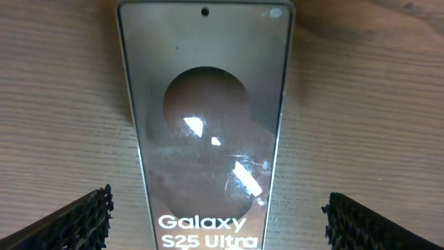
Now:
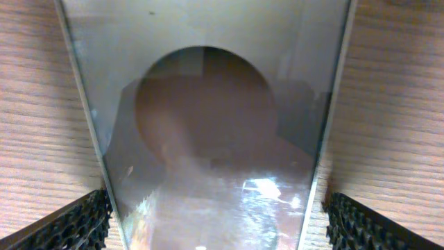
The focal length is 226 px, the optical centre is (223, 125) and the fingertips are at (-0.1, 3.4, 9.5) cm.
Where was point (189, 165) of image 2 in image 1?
[195, 141]
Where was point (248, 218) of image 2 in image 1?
[234, 176]
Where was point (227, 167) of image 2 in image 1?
[220, 141]
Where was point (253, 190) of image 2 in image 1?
[237, 156]
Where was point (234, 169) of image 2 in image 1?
[224, 142]
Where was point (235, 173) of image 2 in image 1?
[225, 146]
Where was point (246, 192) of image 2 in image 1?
[233, 158]
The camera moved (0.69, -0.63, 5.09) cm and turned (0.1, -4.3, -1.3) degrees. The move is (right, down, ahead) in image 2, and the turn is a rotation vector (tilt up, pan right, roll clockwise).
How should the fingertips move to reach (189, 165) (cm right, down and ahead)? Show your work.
In image 1: (195, 141)
Lens distortion: small
Corrected for the turn = (195, 141) rotated by (-0.1, 4.3, 1.3) degrees = (212, 141)
Parallax in y = 141 - 165 = -24 px
Pixels from centre = 141 - 125 = 16 px
Depth = (focal length · move down - pixels from centre · move ahead) / parallax = (226 · (-0.63) - 16 · 5.09) / (-24) = (-142.38 - 81.44) / (-24) = -223.82 / (-24) = 9.3 cm
Right of the camera = (x - centre x) · depth / focal length = (189 - 223) · 9.3 / 226 = -1.4 cm
Down from the camera = (y - centre y) · depth / focal length = (165 - 125) · 9.3 / 226 = 1.6 cm
Offset = (right, down, depth) - fingertips = (-1.4, 1.6, 9.3) - (-0.1, 3.4, 9.5) = (-1.3, -1.8, -0.2) cm
Would closing now pinch that exact spot? maybe
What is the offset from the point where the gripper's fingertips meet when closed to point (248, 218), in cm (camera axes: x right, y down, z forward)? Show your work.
In image 1: (234, 176)
Lens distortion: small
Corrected for the turn = (234, 176) rotated by (-0.1, 4.3, 1.3) degrees = (250, 177)
Parallax in y = 177 - 218 = -41 px
Pixels from centre = 177 - 125 = 52 px
Depth = (focal length · move down - pixels from centre · move ahead) / parallax = (226 · (-0.63) - 52 · 5.09) / (-41) = (-142.38 - 264.68) / (-41) = -407.06 / (-41) = 9.9 cm
Right of the camera = (x - centre x) · depth / focal length = (248 - 223) · 9.9 / 226 = 1.1 cm
Down from the camera = (y - centre y) · depth / focal length = (218 - 125) · 9.9 / 226 = 4.1 cm
Offset = (right, down, depth) - fingertips = (1.1, 4.1, 9.9) - (-0.1, 3.4, 9.5) = (1.2, 0.7, 0.4) cm
Would closing now pinch that exact spot? yes
